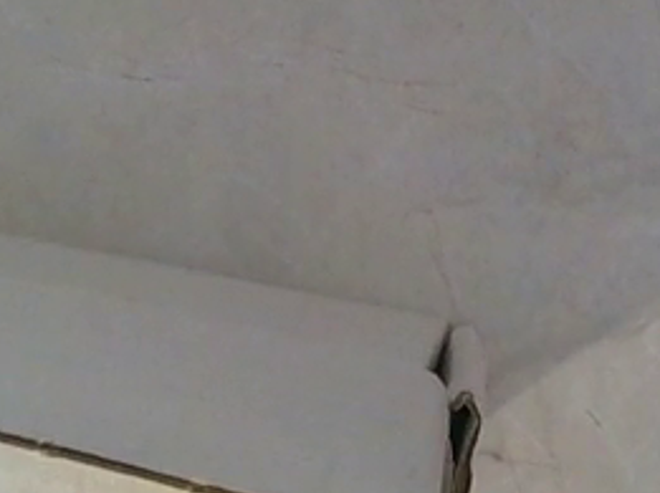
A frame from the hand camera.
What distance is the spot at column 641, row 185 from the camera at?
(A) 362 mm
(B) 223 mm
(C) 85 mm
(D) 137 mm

B

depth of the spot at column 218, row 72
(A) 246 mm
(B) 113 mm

A

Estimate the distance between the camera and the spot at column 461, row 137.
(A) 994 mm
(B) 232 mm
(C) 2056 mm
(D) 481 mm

B

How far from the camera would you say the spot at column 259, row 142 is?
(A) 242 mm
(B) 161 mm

A

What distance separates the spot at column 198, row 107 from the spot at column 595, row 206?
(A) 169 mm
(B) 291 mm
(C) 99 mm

C

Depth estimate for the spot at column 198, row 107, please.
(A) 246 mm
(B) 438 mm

A

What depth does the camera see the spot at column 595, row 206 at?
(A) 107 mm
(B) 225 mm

B

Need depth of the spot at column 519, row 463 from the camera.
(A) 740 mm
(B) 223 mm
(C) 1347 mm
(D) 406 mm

B

